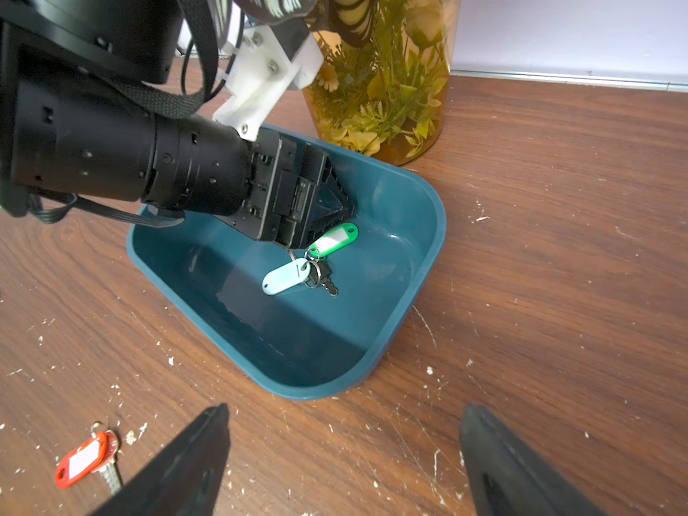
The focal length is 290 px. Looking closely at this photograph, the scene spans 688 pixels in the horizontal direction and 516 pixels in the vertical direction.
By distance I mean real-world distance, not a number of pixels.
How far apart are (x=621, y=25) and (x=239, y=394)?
1.561 feet

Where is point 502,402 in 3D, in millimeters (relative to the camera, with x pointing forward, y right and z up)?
(195, 103, -88)

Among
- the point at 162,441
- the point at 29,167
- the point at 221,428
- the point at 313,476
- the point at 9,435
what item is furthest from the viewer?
the point at 9,435

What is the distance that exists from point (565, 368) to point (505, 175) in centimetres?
17.0

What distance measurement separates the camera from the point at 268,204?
0.188 metres

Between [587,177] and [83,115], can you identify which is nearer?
[83,115]

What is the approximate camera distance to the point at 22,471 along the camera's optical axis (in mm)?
228

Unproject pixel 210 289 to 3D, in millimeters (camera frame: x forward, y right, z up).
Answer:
(283, -134, -30)

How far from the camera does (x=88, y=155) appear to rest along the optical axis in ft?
0.403

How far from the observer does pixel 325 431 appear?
0.671 feet

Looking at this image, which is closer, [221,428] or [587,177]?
[221,428]

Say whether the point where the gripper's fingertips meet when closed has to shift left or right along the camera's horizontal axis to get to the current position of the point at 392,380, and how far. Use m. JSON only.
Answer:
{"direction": "right", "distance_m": 0.039}

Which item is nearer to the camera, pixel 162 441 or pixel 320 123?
pixel 162 441

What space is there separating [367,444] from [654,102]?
0.406 meters

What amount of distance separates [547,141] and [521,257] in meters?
0.138

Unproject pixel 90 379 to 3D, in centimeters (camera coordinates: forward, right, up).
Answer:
(26.1, -23.9, -10.7)

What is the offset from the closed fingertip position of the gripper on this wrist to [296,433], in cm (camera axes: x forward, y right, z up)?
(11.2, -3.0, -6.7)

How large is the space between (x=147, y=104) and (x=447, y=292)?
22.7 cm

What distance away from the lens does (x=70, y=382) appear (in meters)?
0.263

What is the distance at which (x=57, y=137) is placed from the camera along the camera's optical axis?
0.374ft

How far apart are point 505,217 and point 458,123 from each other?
5.29 inches

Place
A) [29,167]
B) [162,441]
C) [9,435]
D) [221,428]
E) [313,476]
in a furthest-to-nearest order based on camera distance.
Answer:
[9,435]
[162,441]
[313,476]
[29,167]
[221,428]

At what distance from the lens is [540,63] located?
34.2 cm

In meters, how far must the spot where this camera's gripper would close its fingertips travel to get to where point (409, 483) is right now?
0.125

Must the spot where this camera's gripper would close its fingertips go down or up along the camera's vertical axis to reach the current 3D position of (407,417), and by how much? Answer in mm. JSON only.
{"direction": "down", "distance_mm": 51}

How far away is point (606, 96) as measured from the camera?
0.318 meters

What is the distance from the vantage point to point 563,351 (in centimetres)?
20.4
